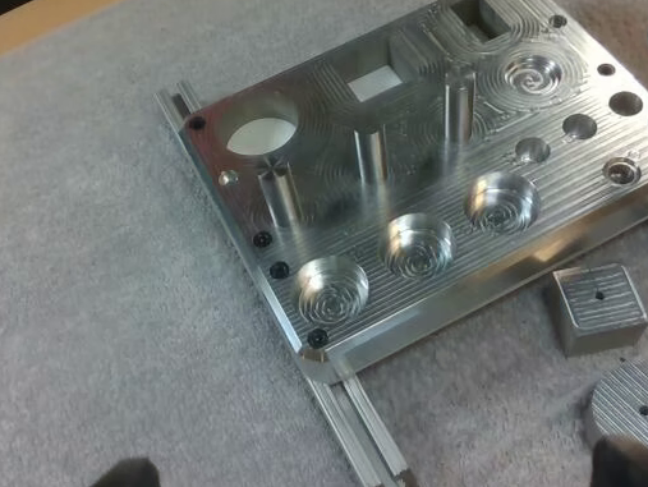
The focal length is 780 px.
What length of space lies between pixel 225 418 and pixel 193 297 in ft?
0.267

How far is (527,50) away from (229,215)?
0.668 feet

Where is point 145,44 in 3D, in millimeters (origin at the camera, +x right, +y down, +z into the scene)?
(-134, -150, 597)

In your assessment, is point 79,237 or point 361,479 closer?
point 361,479

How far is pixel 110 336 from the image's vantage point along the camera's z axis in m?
0.468

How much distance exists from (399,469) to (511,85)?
9.02 inches

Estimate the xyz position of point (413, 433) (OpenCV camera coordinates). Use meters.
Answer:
(0.048, 0.102, 0.412)

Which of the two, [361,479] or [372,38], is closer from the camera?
[361,479]

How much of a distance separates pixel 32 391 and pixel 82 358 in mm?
32

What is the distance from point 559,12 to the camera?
0.482 m

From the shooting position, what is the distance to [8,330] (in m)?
0.480

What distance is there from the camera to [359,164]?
0.423 m

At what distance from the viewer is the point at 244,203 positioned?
0.434 metres

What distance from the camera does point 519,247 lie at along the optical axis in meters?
0.398

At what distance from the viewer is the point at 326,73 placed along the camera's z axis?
47.8 cm

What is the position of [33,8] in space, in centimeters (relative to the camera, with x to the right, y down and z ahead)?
(-23.0, -18.7, 63.6)

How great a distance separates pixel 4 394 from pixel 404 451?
9.18 inches

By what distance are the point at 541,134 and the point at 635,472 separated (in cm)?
36.9

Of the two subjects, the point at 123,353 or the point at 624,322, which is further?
the point at 123,353

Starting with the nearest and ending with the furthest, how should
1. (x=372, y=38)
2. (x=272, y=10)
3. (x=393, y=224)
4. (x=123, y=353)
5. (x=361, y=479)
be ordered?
(x=361, y=479) < (x=393, y=224) < (x=123, y=353) < (x=372, y=38) < (x=272, y=10)

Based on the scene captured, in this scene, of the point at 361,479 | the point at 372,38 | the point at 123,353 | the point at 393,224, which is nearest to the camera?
the point at 361,479

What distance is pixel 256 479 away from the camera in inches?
16.18

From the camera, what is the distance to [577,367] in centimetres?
41.9
